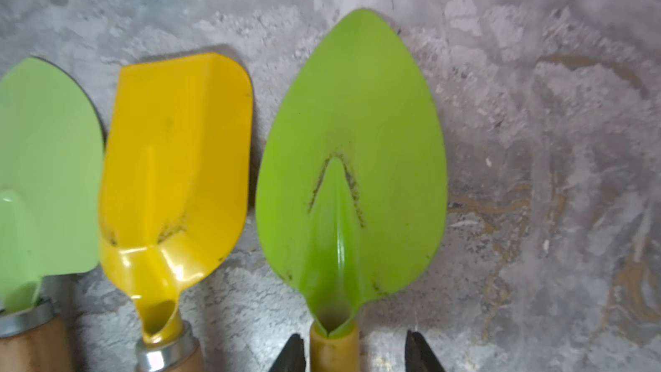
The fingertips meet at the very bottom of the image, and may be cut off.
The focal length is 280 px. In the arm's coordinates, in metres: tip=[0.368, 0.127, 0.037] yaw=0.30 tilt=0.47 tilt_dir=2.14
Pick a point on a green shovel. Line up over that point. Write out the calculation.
Green shovel: pixel (353, 167)
Where the gripper would land: (360, 350)
Offset right in the picture ≈ -0.002 m
Offset up in the picture ≈ 0.057 m
Picture right, in the arm's axes = (cos(yaw), sin(yaw)) = (cos(0.30), sin(0.30)) = (0.955, 0.296)
Picture up, in the arm's axes = (-sin(yaw), cos(yaw)) = (-0.296, 0.955)
Move = offset right × picture right + offset up × picture up = -0.002 × (0.955, 0.296) + 0.057 × (-0.296, 0.955) = (-0.019, 0.054) m
Target = tip + move = (0.368, 0.127) + (-0.019, 0.054) = (0.349, 0.181) m
Distance to move = √((-0.019)² + 0.054²) = 0.057 m
Already lined up (within 0.02 m)? 0.057 ≥ 0.02, so no
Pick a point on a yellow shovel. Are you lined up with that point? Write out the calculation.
Yellow shovel: pixel (175, 183)
Where the gripper would land: (360, 350)
Offset right in the picture ≈ -0.071 m
Offset up in the picture ≈ 0.052 m
Picture right, in the arm's axes = (cos(yaw), sin(yaw)) = (cos(0.30), sin(0.30)) = (0.955, 0.296)
Picture up, in the arm's axes = (-sin(yaw), cos(yaw)) = (-0.296, 0.955)
Move = offset right × picture right + offset up × picture up = -0.071 × (0.955, 0.296) + 0.052 × (-0.296, 0.955) = (-0.083, 0.029) m
Target = tip + move = (0.368, 0.127) + (-0.083, 0.029) = (0.285, 0.156) m
Distance to move = √((-0.083)² + 0.029²) = 0.088 m
Lined up (within 0.02 m)? 0.088 ≥ 0.02, so no
